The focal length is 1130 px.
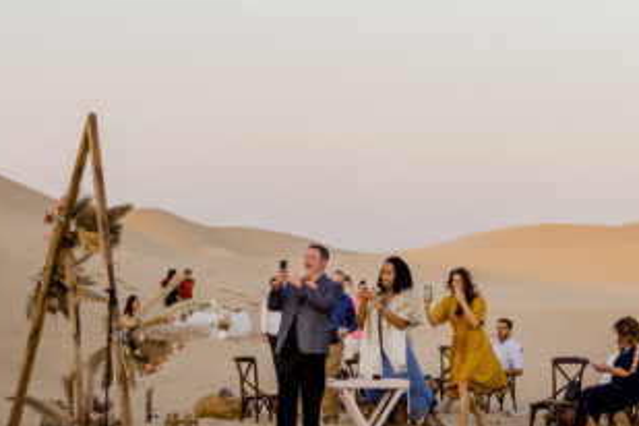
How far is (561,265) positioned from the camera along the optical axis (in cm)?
7207

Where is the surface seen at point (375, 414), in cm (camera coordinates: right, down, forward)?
(52, 191, 1079)

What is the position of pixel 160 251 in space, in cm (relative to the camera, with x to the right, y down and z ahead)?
(-895, 216, 6335)

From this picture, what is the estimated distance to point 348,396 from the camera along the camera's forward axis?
10.5 metres

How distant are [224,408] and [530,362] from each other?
11.6 meters

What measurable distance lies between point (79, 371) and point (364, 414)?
10.6 ft

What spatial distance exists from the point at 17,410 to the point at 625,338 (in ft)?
21.1

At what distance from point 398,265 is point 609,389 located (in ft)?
9.50

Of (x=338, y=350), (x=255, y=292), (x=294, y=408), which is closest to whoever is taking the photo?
(x=294, y=408)

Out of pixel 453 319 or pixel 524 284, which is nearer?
pixel 453 319

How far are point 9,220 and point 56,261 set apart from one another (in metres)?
36.2

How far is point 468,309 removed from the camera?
1244cm

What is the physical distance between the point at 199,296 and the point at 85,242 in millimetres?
25054

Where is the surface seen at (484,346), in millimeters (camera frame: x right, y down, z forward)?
(1883, 1524, 13062)

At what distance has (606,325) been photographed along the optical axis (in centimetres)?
3105

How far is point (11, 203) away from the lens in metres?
57.6

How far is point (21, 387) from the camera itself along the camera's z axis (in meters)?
10.9

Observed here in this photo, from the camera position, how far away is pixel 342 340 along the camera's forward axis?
12.2 meters

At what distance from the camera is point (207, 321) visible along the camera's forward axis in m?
25.5

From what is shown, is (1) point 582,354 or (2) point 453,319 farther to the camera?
(1) point 582,354

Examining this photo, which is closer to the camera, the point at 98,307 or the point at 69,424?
the point at 69,424

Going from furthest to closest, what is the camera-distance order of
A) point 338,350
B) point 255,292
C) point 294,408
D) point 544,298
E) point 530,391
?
point 544,298 > point 255,292 > point 530,391 > point 338,350 > point 294,408

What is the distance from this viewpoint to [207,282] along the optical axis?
4102 centimetres
